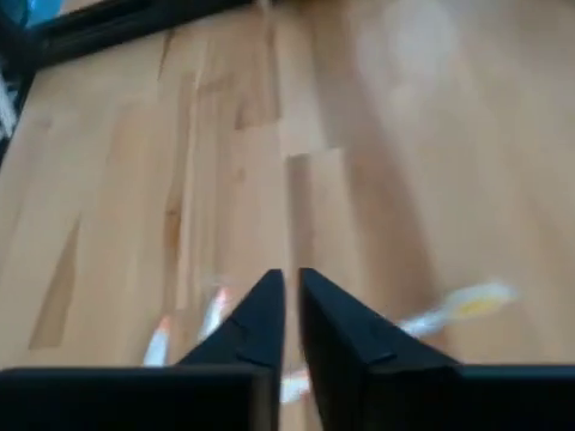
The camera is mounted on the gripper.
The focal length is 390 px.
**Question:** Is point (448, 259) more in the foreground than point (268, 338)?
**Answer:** No.

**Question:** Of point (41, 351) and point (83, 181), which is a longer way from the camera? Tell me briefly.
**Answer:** Point (83, 181) is further.

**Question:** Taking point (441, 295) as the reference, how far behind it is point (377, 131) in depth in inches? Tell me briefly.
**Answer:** Point (377, 131) is 2.6 inches farther back.

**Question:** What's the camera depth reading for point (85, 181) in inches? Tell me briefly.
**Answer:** Maybe 13.8 inches.

